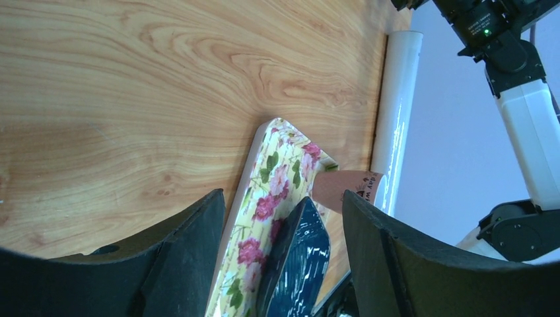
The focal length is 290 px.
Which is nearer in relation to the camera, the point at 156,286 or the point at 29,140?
the point at 156,286

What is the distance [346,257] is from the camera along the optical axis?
60.6 centimetres

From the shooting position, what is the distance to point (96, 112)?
0.158 metres

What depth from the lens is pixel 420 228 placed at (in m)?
0.819

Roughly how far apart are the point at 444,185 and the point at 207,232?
81.0 centimetres

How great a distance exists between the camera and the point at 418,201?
81.6 cm

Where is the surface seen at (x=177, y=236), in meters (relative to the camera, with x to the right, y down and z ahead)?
(-0.032, 0.023, 0.085)

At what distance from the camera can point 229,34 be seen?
229mm

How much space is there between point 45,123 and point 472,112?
33.21 inches

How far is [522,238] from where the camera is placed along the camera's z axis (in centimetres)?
40.2

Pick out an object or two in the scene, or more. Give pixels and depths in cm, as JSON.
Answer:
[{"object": "white tube", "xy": [396, 112], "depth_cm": 58.5}]

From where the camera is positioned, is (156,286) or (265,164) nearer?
(156,286)

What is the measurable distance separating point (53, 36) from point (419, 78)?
0.828m

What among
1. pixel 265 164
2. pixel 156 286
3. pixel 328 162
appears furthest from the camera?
pixel 328 162

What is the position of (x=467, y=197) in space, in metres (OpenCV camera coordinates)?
(0.482, 0.095, 0.747)

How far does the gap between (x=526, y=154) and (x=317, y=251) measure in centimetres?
32.7

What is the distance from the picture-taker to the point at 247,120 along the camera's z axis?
0.873 feet

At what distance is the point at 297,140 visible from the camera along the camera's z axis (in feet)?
1.077
